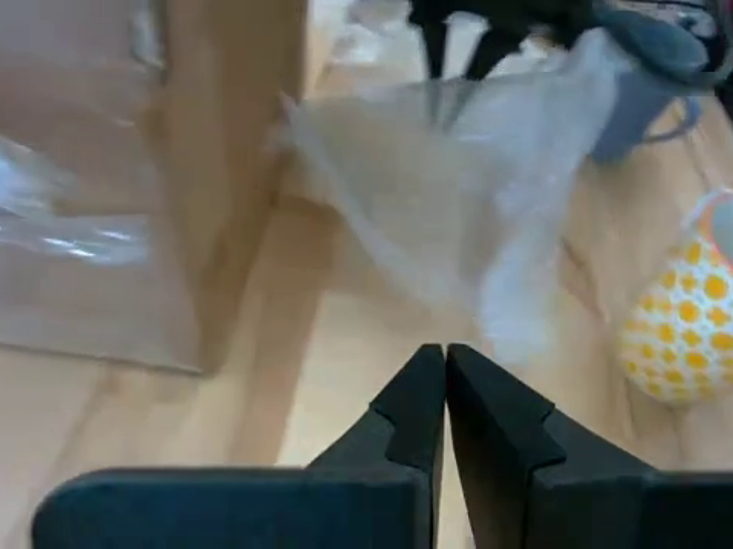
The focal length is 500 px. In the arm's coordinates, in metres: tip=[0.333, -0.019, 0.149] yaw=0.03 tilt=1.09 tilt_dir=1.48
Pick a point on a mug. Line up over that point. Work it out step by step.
Mug: pixel (721, 324)
Spot straight below the gripper: (351, 541)
Gap right in the picture ≈ 0.162 m
Gap up in the picture ≈ 0.082 m
Picture right, in the arm's axes = (cos(yaw), sin(yaw)) = (cos(0.03), sin(0.03)) = (1.000, 0.030)
Picture up, in the arm's axes = (-sin(yaw), cos(yaw)) = (-0.030, 1.000)
Move = gap right * picture right + gap up * picture up = 0.162 * (1.000, 0.030) + 0.082 * (-0.030, 1.000) = (0.160, 0.087) m
Goal = tip + move = (0.333, -0.019) + (0.160, 0.087) = (0.493, 0.068) m
Distance to move = sqrt(0.160^2 + 0.087^2) = 0.182 m
Lined up before the move (within 0.02 m)? 0.182 >= 0.02, so no
